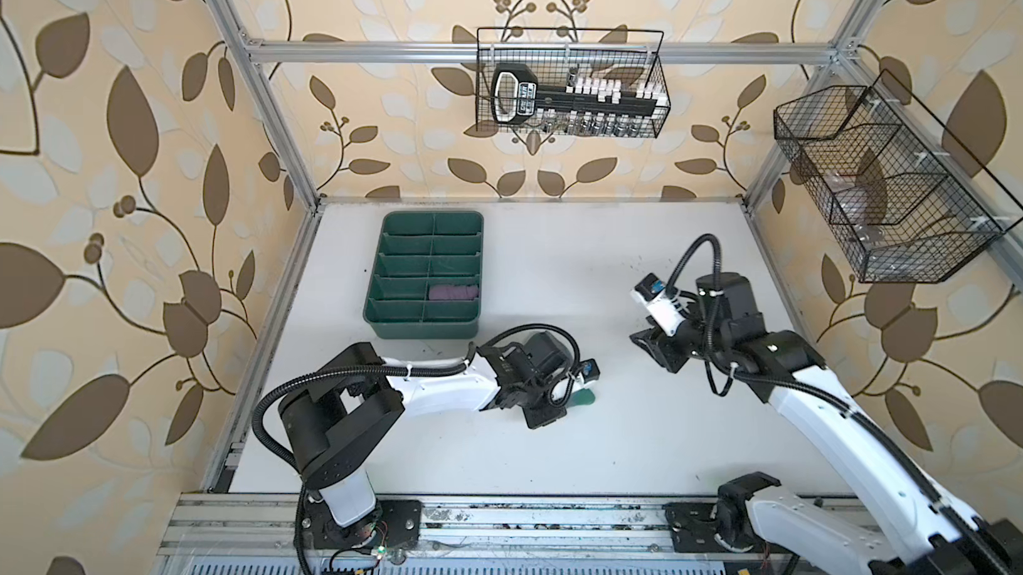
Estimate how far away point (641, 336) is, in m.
0.72
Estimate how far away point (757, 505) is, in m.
0.64
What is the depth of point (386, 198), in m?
1.25
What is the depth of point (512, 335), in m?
0.78
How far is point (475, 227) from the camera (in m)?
1.08
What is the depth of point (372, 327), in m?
0.93
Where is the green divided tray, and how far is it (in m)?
(425, 284), 0.982 m
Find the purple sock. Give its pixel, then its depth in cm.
(439, 291), 98.2 cm
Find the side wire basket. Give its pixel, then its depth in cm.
(902, 202), 74.7 cm
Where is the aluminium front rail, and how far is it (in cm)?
(199, 525), 76.6 cm
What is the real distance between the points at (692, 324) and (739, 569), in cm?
40.4
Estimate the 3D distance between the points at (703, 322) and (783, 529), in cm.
26.8
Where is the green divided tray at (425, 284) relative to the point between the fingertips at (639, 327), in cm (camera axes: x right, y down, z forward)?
-40.2, -6.1, 18.1
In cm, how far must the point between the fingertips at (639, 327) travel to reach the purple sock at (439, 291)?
41.5
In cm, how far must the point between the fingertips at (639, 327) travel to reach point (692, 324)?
13.0
